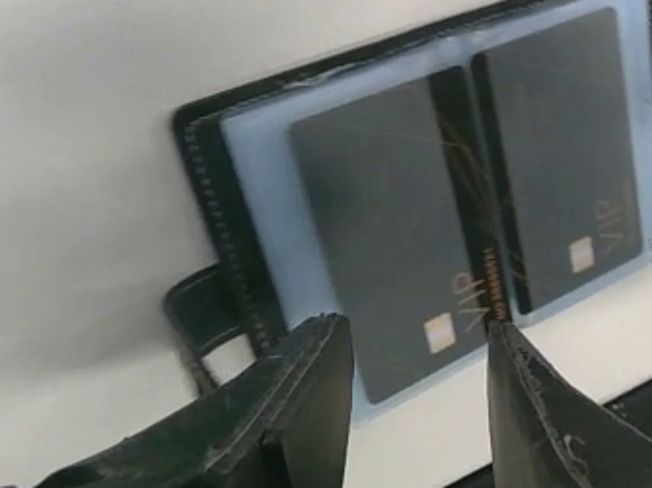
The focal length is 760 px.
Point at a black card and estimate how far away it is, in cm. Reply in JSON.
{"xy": [553, 98], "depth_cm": 22.6}
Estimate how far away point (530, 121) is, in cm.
22.4
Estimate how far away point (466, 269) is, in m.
0.226
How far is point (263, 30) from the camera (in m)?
0.185
